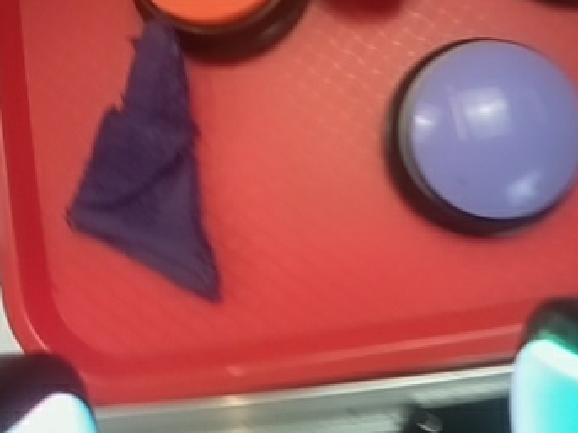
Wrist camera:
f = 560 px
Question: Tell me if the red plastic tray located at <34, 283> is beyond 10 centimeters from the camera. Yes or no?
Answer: Yes

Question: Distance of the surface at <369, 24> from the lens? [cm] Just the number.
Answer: 25.5

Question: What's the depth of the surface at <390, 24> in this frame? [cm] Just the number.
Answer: 25.4

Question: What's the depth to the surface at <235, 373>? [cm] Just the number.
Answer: 24.3

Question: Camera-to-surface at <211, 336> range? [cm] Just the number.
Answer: 25.6

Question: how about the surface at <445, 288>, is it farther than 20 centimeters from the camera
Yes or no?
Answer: Yes

